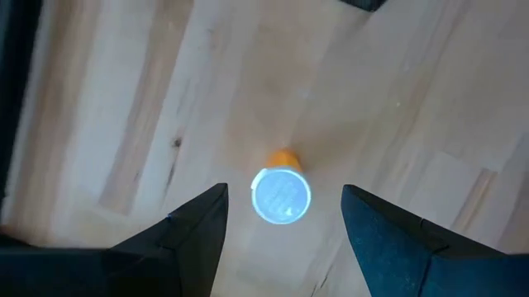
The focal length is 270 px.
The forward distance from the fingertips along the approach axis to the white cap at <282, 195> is 0.016 metres.
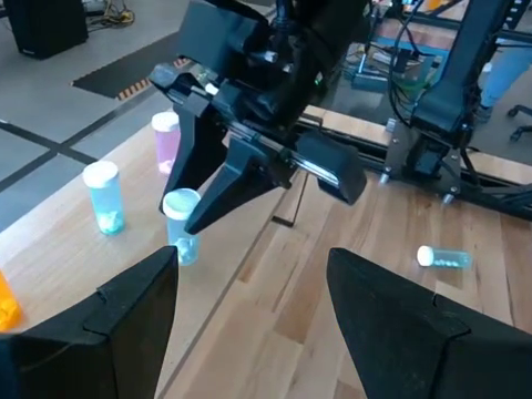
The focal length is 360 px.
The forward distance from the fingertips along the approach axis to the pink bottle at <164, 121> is 0.262 metres.
